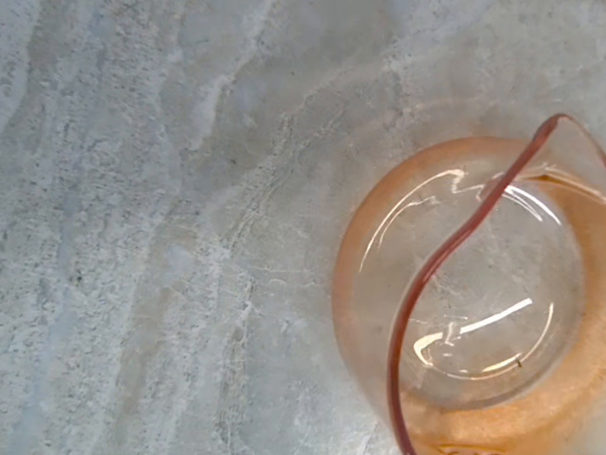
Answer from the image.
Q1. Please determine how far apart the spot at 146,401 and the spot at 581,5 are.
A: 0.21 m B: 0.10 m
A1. A

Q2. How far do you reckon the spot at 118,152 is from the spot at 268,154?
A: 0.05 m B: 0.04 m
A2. A

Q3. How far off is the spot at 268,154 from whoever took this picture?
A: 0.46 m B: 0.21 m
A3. B

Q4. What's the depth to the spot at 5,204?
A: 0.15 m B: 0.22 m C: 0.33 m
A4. B

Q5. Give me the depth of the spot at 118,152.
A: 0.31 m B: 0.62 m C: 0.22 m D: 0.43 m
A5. C

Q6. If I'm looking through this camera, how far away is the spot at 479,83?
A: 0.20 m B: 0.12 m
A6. A

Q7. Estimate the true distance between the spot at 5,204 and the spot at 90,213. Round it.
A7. 0.03 m

